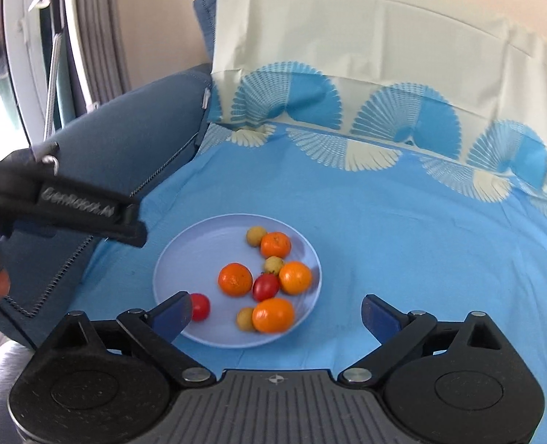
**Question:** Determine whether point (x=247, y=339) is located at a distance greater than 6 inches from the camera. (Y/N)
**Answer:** Y.

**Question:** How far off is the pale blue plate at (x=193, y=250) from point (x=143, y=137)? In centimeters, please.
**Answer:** 23.0 centimeters.

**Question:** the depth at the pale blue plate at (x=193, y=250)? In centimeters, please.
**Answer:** 34.4 centimeters.

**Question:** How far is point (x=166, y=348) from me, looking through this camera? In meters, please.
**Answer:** 0.066 meters.

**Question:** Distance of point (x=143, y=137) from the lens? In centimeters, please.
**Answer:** 41.7 centimeters.

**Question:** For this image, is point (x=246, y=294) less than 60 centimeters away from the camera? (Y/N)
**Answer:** Y.

